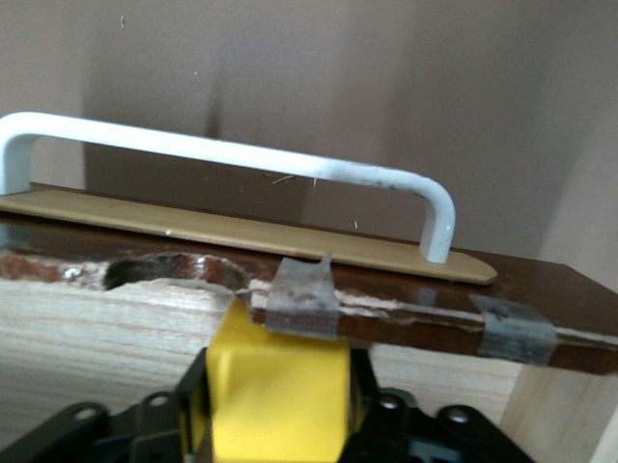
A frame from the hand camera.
What's the horizontal offset of the handle from the tool tip in this view?
Answer: left by 86 mm
What vertical correction in the tool frame aligns the tool tip with the handle?
Answer: up by 99 mm
What's the distance from my viewpoint to the handle?
Answer: 124 mm
